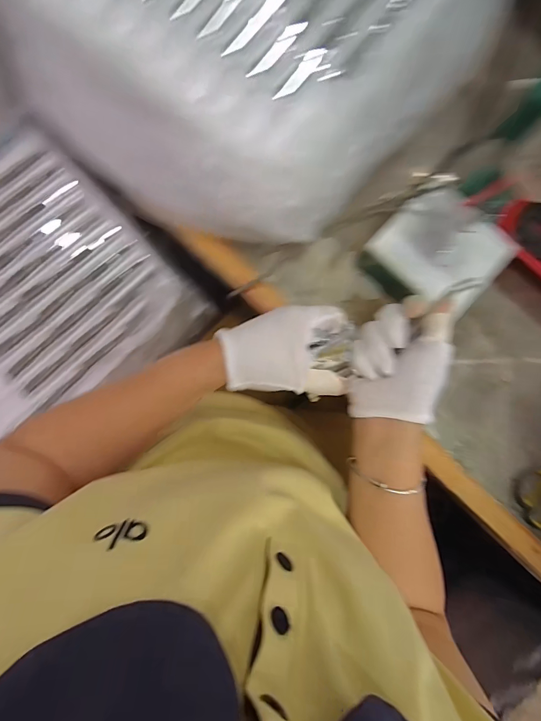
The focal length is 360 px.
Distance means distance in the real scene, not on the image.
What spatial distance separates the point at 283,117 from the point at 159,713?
0.41m

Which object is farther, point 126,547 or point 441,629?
point 441,629

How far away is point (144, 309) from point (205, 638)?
41.7 centimetres

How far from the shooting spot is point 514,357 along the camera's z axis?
0.43 m

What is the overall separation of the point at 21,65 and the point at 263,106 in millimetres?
249

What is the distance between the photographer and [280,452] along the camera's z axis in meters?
0.38

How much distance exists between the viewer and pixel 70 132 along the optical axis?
0.38 meters

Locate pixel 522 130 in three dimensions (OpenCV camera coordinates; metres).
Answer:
(0.145, -0.132, 0.207)

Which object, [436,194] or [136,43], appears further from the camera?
[436,194]

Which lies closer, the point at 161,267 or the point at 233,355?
the point at 233,355

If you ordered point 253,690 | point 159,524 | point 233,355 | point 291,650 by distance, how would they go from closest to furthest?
point 253,690, point 291,650, point 159,524, point 233,355

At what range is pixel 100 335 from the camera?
49.5cm

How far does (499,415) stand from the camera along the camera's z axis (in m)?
0.44

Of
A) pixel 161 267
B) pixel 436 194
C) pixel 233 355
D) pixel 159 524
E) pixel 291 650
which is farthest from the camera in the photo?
pixel 161 267

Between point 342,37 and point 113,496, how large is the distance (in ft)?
1.46

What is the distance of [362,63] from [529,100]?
19.9cm

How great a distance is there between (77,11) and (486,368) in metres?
0.56

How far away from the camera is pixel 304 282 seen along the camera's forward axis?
1.401 ft

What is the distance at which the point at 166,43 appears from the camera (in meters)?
0.33

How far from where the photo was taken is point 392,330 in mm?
310

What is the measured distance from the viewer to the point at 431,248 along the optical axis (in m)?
0.39

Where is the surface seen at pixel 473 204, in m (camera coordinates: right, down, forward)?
(0.221, -0.170, 0.393)

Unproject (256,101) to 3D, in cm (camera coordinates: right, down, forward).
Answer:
(-1.3, -23.7, 32.9)
